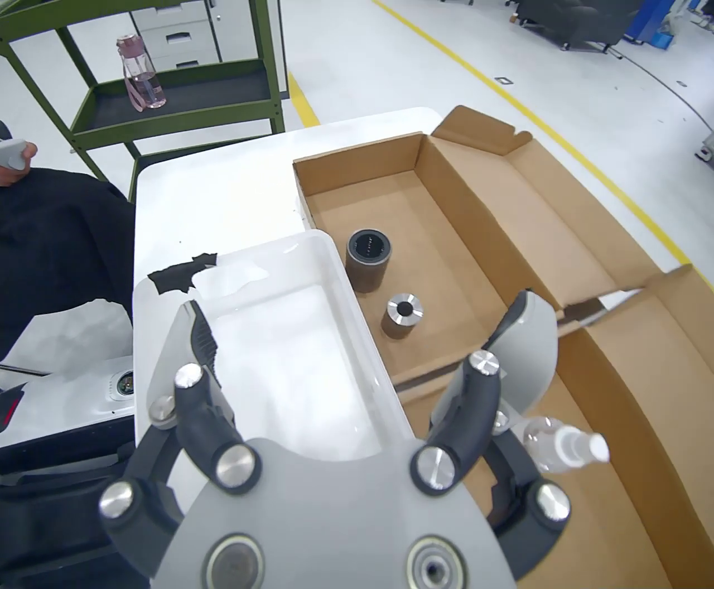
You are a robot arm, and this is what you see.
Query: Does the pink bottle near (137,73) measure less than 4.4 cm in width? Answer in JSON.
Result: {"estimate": false}
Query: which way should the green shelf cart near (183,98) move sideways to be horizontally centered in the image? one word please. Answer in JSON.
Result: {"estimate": "right"}
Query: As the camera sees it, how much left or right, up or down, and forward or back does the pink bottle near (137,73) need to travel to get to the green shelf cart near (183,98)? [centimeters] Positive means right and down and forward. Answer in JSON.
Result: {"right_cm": 9.5, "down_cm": 2.2, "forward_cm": 10.7}
